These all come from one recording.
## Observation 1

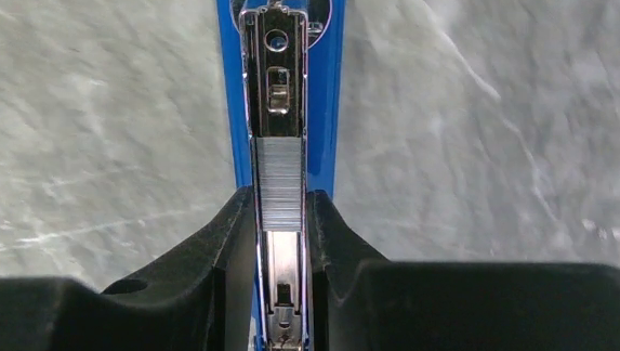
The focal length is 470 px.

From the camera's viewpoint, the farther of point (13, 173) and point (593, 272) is point (13, 173).
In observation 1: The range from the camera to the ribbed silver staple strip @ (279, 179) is 136 mm.
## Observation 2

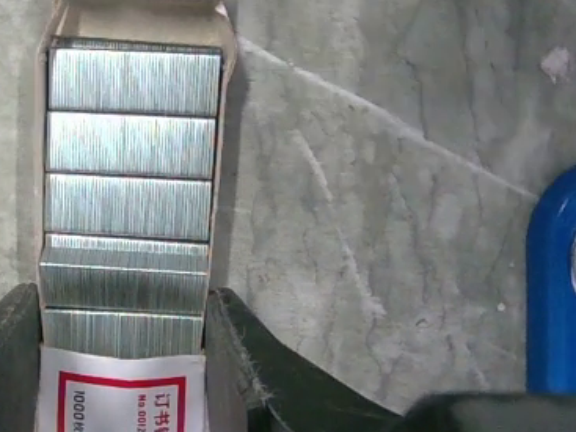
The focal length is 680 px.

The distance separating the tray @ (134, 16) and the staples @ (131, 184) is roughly 34 mm.
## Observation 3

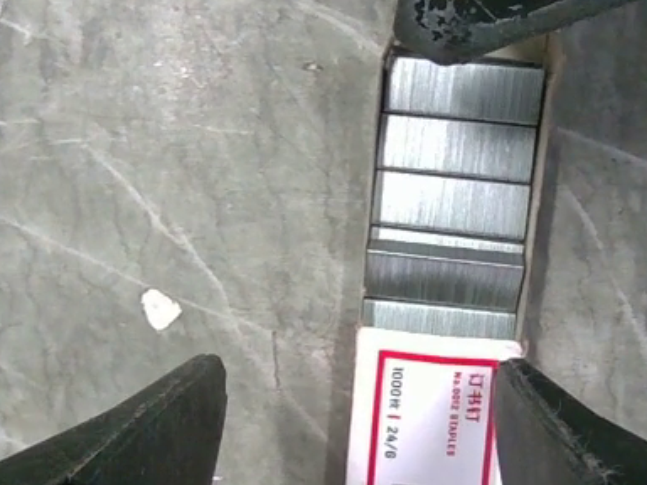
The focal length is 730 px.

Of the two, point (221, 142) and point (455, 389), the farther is point (221, 142).
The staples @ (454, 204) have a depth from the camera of 165 mm.
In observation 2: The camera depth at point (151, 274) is 141 mm.
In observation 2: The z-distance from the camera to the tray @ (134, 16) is 136 mm.
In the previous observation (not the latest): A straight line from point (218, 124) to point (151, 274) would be 34 mm long.
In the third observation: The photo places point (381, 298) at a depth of 167 mm.
